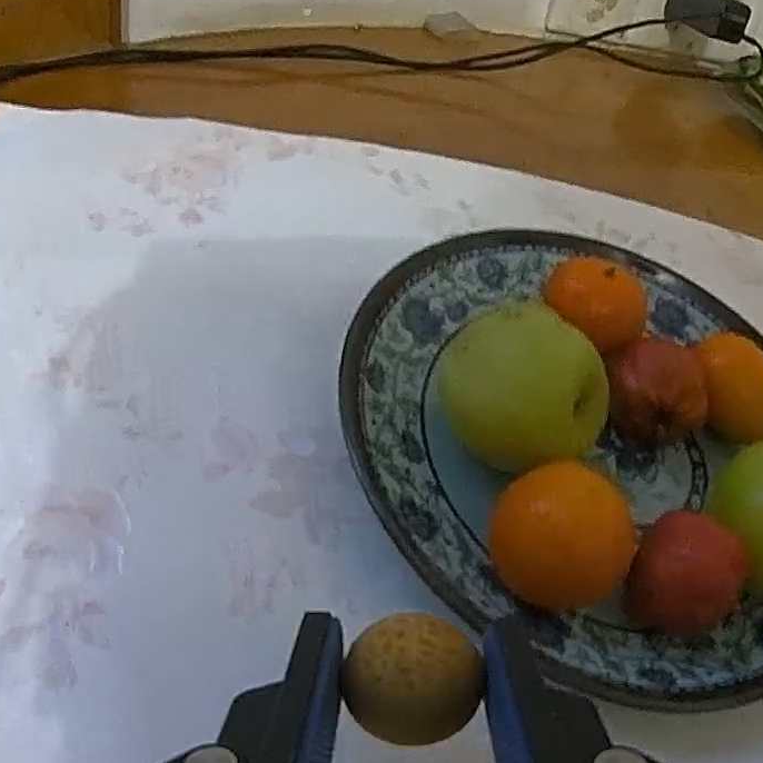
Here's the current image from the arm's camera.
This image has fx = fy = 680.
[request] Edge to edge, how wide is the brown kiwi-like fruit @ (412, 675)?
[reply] roughly 23 millimetres
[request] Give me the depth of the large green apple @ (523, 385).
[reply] roughly 162 millimetres
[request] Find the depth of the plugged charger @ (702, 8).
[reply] roughly 439 millimetres
